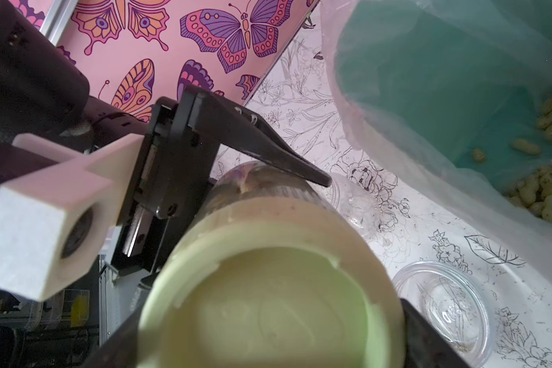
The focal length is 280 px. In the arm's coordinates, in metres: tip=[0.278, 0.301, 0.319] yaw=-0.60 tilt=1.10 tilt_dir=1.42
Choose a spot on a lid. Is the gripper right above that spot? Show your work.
Lid: pixel (444, 293)
Spot straight below the gripper: (274, 317)
Offset right in the image ≈ -0.005 m (measured in the arm's xy plane; from this camera angle, the point appears right of the landing spot)
Offset up in the image ≈ 0.022 m
Image right, in the arm's axes = (cos(yaw), sin(yaw)) = (cos(-0.60), sin(-0.60)) = (0.825, -0.565)
Image up, in the arm's axes = (-sin(yaw), cos(yaw)) = (0.565, 0.825)
Move = offset right * image right + offset up * image up = -0.005 * (0.825, -0.565) + 0.022 * (0.565, 0.825) = (0.008, 0.021) m
New position = tip + move = (0.278, 0.301) + (0.008, 0.021) = (0.286, 0.322) m
Length of the move = sqrt(0.008^2 + 0.021^2) = 0.022 m
Lined up (within 0.02 m)? 0.022 >= 0.02, so no
